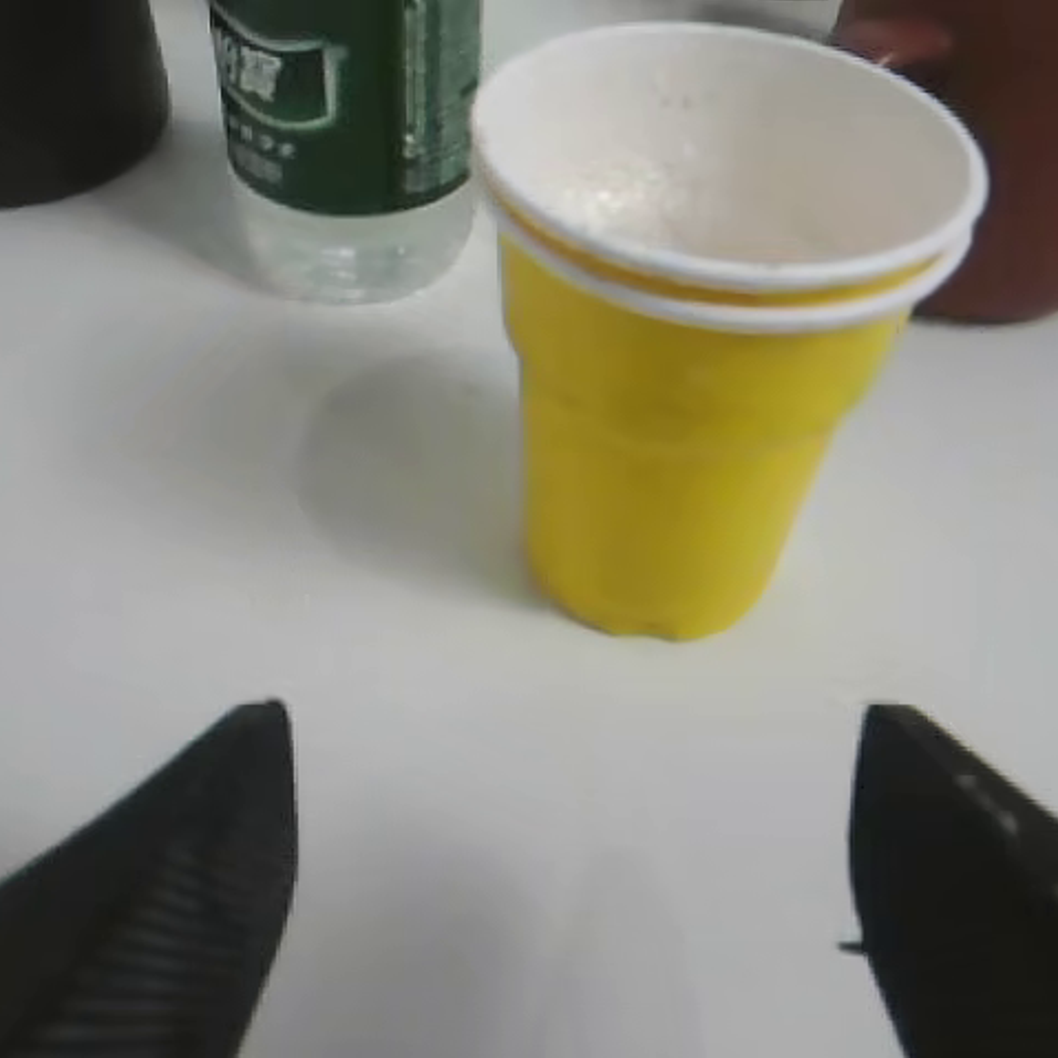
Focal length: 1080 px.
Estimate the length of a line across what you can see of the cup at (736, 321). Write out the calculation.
Real size ≈ 5.5 cm
Endpoints: (517, 350), (923, 297)
Apparent size = √((923 − 517)² + (350 − 297)²) = 409 px
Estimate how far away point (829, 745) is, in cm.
17.7
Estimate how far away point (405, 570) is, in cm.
19.8
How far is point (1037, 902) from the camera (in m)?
0.080
